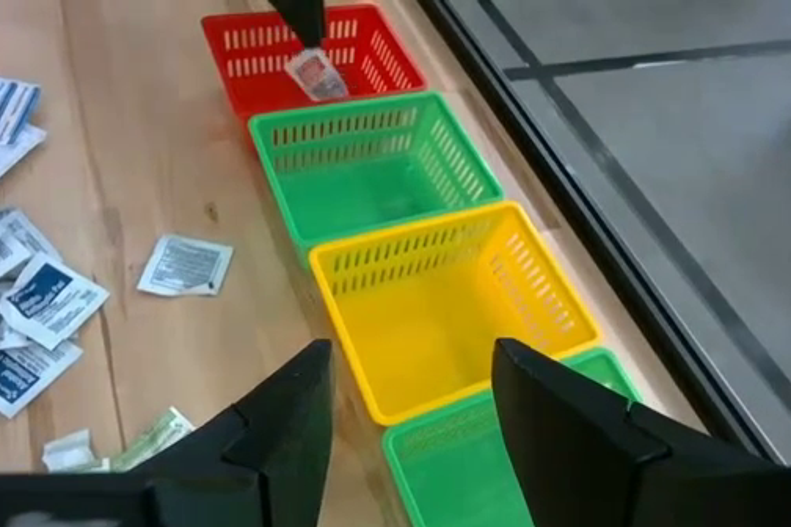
<question>By how much, and which way, is the yellow bin at [444, 283] off to the side of the gripper?</question>
<answer>right by 38 mm</answer>
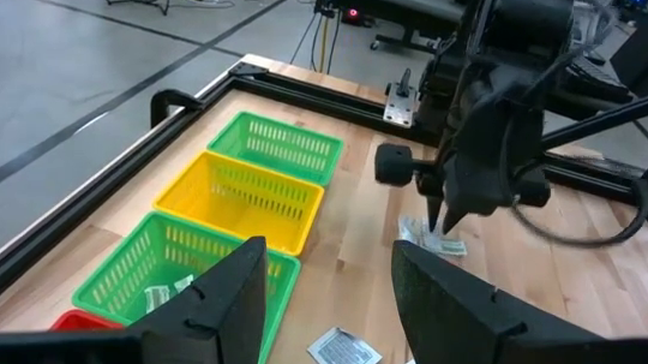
<question>By how much, and which way, is the yellow bin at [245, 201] off to the side of the gripper?</question>
<answer>left by 77 mm</answer>
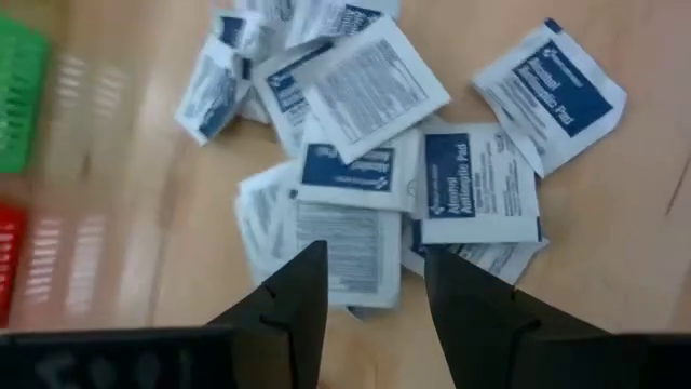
<question>By how much, and which way, is the white packet at [555, 98] off to the side of the gripper?</question>
<answer>right by 72 mm</answer>
